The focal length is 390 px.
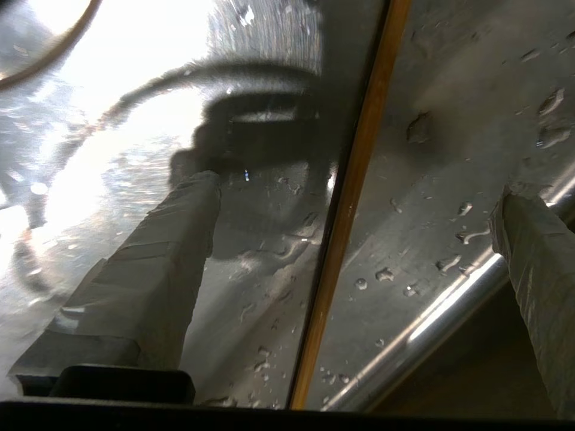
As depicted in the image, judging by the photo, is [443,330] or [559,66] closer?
[559,66]

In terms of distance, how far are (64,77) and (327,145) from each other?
8.3 cm

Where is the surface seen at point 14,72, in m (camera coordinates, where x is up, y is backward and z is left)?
(0.041, -0.116, 0.077)

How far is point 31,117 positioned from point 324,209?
9.9 centimetres

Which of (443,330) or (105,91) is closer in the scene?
(105,91)

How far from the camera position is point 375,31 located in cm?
12.2

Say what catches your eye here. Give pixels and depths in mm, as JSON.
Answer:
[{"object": "chopstick", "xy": [350, 197], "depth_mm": 149}]

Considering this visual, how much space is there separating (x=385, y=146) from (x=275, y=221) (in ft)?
0.165

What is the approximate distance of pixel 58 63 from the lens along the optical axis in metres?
0.116

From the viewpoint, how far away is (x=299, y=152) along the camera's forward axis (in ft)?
0.454

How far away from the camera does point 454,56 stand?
12.9 cm

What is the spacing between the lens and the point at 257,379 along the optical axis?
0.615ft

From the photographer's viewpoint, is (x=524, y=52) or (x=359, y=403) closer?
(x=524, y=52)

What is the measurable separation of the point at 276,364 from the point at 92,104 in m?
0.134

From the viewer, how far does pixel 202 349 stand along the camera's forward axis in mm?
175

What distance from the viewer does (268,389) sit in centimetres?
19.2

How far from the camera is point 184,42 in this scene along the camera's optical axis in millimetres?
117

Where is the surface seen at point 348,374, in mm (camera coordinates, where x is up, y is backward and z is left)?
(-81, -193, -31)
